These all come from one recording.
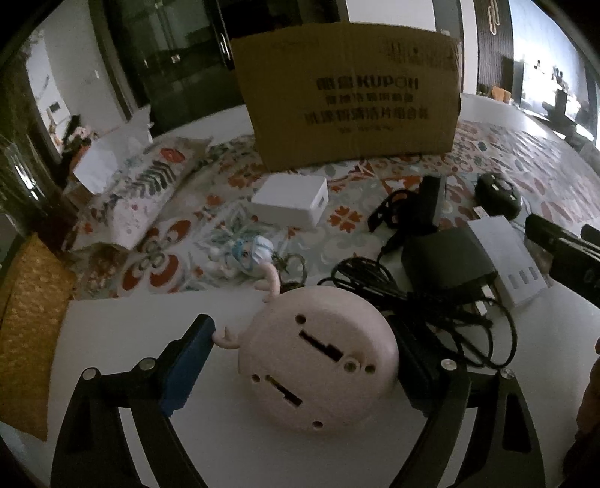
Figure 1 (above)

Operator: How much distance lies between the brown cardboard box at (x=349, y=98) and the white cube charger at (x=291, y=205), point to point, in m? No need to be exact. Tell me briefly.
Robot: About 0.12 metres apart.
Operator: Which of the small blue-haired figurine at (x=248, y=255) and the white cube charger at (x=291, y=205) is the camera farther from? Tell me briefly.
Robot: Probably the white cube charger.
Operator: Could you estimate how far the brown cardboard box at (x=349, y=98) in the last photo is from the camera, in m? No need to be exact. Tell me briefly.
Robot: I'd say 0.17 metres.
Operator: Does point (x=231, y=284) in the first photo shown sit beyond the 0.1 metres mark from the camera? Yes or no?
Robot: Yes
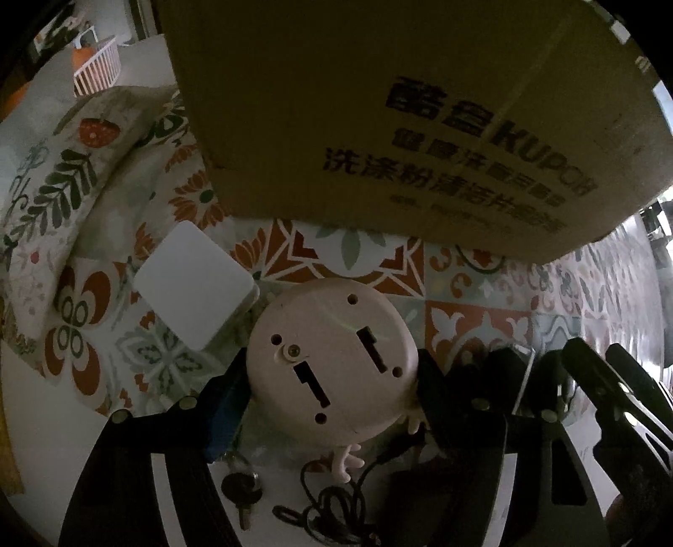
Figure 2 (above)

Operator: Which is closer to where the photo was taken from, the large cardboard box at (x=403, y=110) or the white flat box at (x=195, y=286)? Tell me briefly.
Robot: The large cardboard box, I think.
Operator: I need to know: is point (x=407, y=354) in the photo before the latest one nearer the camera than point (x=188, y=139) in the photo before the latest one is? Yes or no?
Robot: Yes
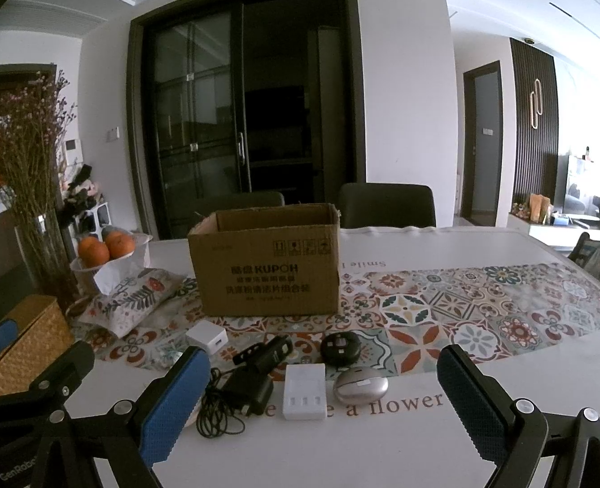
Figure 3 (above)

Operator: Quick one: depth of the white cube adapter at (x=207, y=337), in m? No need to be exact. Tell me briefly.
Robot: Somewhere near 0.37 metres.
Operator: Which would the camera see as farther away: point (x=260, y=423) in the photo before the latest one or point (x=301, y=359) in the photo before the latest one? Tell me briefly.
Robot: I'd go with point (x=260, y=423) in the photo before the latest one.
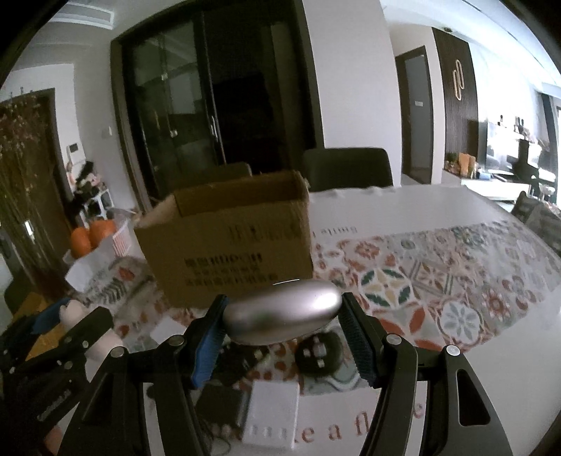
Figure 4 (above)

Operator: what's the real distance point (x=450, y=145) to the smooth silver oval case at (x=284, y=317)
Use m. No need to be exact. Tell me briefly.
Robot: approx 3.02 metres
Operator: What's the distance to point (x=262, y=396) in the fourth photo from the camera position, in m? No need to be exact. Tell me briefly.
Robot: The depth is 0.18 metres.
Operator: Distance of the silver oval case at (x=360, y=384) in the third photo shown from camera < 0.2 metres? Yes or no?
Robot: No
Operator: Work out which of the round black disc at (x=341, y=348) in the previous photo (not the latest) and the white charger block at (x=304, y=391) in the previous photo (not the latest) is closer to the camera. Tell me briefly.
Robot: The white charger block sits closer.
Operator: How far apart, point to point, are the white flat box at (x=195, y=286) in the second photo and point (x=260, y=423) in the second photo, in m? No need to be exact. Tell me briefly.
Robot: That's roughly 0.07 metres.
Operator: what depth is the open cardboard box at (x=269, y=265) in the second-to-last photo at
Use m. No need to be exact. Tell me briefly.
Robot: Close to 0.41 metres.
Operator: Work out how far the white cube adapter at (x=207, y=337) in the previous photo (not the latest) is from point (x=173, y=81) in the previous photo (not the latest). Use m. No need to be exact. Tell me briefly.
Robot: About 1.88 metres.
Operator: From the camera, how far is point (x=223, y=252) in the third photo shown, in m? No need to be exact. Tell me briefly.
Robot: Its depth is about 0.41 metres.
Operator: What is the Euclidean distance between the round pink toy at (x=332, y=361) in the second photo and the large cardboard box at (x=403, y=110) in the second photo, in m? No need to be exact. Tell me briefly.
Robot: Somewhere around 0.09 metres.
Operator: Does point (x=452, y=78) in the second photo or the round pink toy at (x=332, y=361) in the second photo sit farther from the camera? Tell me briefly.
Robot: The round pink toy at (x=332, y=361) in the second photo is deeper.
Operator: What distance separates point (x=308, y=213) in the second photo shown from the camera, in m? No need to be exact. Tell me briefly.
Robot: Around 0.13 metres.
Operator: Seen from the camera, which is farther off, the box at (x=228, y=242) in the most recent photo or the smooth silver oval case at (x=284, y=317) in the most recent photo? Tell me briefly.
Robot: The box is further.
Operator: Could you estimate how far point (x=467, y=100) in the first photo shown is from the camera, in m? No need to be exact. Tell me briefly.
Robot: Close to 0.41 metres.
